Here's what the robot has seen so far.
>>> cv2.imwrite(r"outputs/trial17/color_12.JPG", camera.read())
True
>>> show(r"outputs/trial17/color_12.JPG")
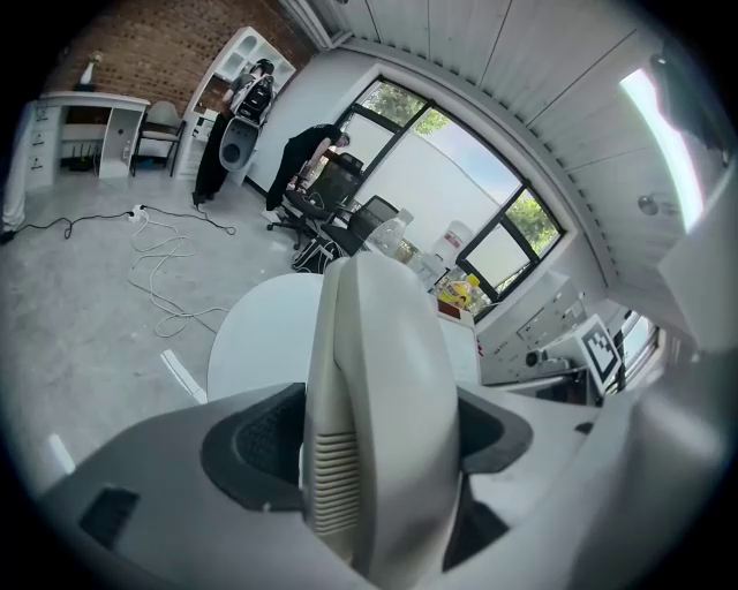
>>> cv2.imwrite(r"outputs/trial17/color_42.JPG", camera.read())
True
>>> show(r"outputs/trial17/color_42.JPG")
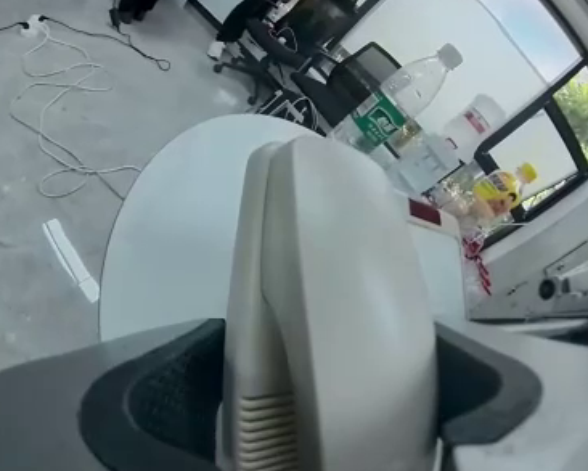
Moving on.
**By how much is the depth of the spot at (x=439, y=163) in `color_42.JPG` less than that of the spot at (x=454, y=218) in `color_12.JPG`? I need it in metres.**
0.52 metres.

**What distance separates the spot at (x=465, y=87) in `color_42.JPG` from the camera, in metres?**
About 1.60 metres.

